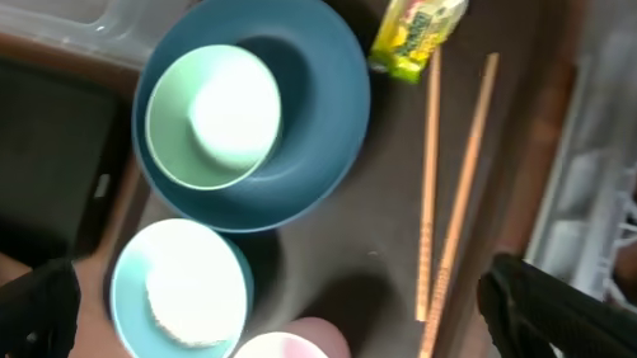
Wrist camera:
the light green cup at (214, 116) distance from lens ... 38.0 cm
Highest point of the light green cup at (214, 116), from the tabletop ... 4.5 cm
